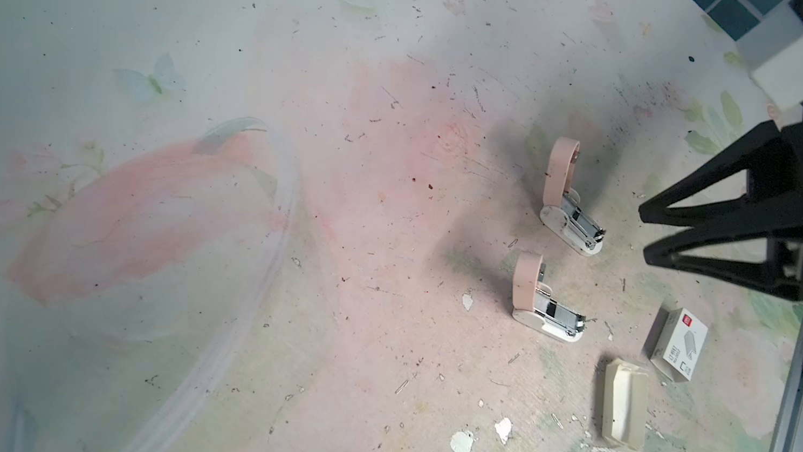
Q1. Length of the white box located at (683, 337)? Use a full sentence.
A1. Tip to tip, the white box located at (683, 337) measures about 6.0 centimeters.

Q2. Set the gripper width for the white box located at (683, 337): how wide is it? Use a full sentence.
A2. The estimated width of the white box located at (683, 337) is 3.8 centimeters.

